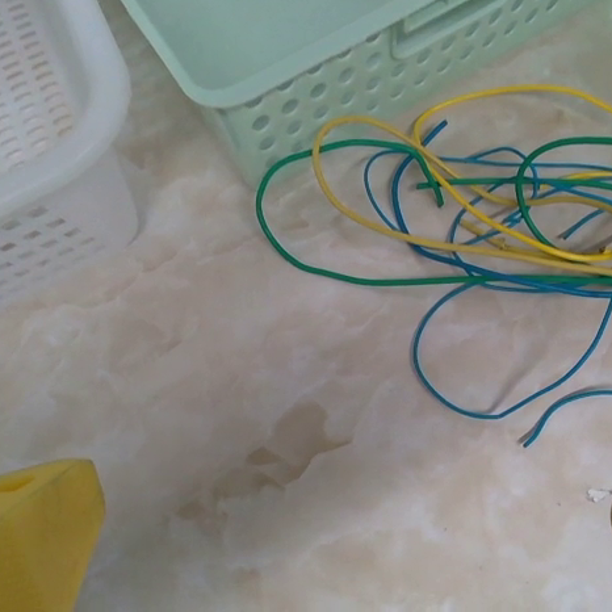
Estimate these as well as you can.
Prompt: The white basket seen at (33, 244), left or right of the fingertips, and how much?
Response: Left by 13.3 cm

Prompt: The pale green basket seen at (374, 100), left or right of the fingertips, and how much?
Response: Right by 0.9 cm

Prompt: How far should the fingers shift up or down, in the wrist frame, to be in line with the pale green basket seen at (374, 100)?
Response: Up by 4.8 cm

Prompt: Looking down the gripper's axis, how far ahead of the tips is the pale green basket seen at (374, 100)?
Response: 21.5 cm

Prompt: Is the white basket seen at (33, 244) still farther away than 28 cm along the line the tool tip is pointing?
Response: No

